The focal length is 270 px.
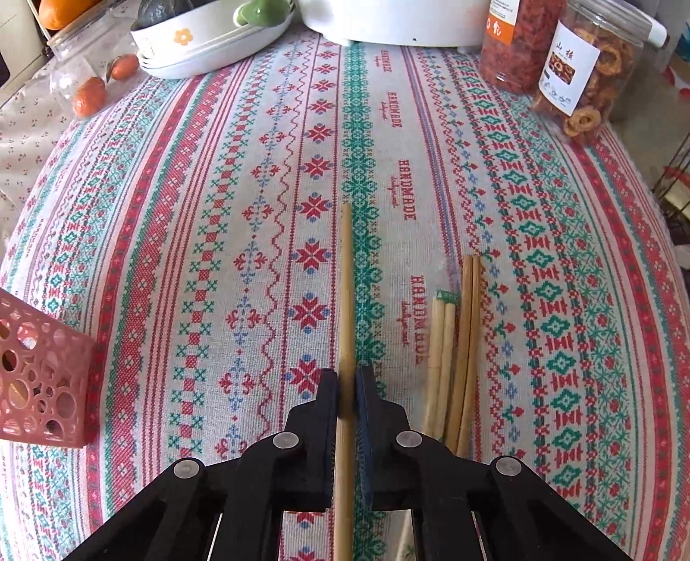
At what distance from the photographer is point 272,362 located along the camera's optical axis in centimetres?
13.3

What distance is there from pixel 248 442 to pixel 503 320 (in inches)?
4.92

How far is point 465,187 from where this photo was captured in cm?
16.1

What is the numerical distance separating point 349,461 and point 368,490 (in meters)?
0.048

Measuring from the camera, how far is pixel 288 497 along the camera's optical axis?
0.204ft

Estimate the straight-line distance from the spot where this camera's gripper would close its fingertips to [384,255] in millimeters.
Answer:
59

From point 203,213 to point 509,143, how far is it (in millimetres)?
198

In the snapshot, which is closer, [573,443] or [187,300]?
[573,443]

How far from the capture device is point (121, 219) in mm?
173

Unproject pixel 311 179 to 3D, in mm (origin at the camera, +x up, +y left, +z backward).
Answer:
(62, 19, -170)

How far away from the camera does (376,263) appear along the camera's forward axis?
0.484ft

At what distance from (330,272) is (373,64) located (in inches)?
7.59

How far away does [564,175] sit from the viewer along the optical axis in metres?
0.161

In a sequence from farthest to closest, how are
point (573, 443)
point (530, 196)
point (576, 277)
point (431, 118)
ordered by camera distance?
point (431, 118)
point (530, 196)
point (576, 277)
point (573, 443)

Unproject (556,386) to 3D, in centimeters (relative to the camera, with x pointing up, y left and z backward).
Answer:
(-4.4, -9.6, -11.6)

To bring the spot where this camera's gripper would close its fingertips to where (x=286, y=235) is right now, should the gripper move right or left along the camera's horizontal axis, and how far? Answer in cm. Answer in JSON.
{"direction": "left", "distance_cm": 3.1}

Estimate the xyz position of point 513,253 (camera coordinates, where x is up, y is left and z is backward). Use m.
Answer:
(0.018, -0.085, -0.144)

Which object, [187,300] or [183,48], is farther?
[183,48]

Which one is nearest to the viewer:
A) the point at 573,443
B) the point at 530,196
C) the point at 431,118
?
the point at 573,443

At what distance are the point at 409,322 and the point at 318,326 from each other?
4.0 centimetres

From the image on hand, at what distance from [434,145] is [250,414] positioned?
0.178 meters

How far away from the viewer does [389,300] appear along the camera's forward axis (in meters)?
0.140

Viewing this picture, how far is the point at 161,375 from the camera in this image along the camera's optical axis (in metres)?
0.134

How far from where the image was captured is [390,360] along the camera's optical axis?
0.130 m

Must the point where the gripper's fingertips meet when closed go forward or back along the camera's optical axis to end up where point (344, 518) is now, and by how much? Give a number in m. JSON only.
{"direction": "back", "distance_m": 0.030}

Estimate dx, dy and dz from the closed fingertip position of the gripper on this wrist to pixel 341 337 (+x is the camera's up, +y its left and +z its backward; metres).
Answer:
(0.017, 0.003, -0.002)
